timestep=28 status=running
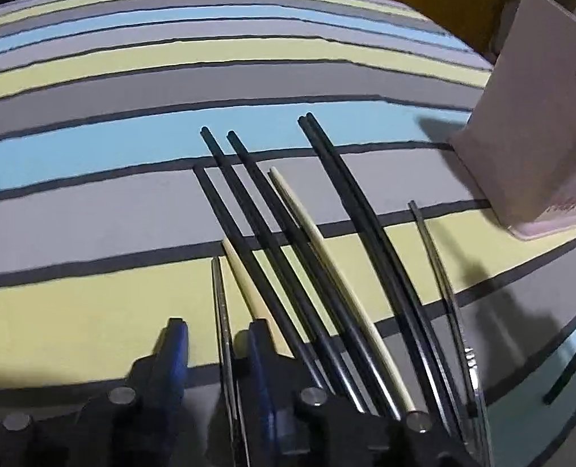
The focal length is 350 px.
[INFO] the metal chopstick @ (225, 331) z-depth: 12.7 cm
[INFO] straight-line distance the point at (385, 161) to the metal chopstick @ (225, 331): 14.0 cm
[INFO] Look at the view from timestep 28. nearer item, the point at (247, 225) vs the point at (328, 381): The point at (328, 381)
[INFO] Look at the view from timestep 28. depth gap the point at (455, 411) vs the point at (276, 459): 6.2 cm
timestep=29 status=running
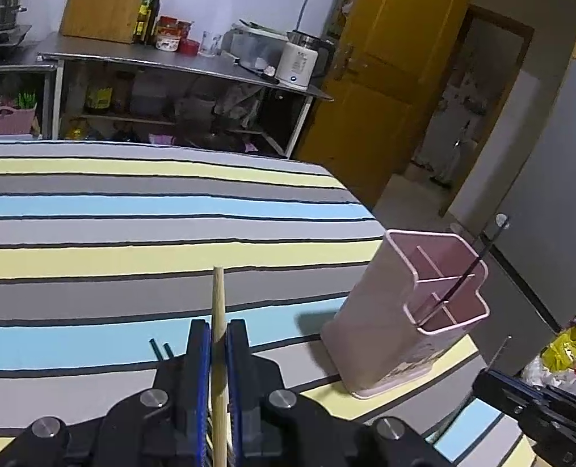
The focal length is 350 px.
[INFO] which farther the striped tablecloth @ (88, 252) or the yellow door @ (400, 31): The yellow door
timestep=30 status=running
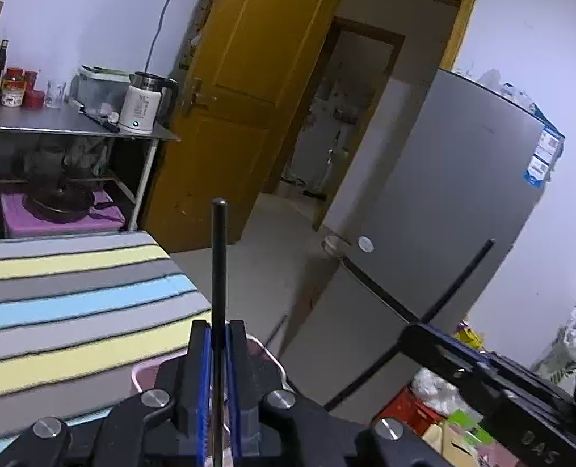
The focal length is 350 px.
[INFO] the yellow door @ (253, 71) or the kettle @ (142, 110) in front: The kettle
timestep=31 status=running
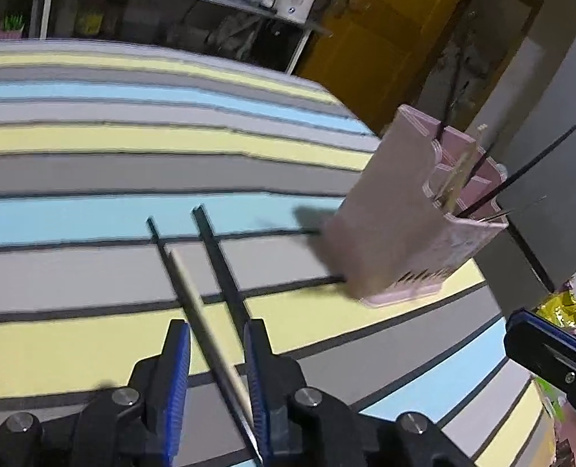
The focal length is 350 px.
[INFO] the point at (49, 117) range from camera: 27.1 cm
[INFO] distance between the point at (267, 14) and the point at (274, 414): 134.5 cm
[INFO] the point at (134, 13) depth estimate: 115.7 cm
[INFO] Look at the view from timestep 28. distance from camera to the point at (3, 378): 9.0 cm
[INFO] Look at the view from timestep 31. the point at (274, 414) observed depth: 7.5 cm
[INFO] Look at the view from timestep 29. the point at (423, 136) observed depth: 340.7 cm
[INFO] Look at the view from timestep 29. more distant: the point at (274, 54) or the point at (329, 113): The point at (329, 113)
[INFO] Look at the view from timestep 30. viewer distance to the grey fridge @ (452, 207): 104.9 cm
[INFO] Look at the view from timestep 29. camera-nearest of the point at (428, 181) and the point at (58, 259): The point at (58, 259)
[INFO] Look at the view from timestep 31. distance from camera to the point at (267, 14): 111.3 cm
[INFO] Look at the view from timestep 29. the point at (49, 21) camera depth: 102.6 cm
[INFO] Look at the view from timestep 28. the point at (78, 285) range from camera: 12.1 cm
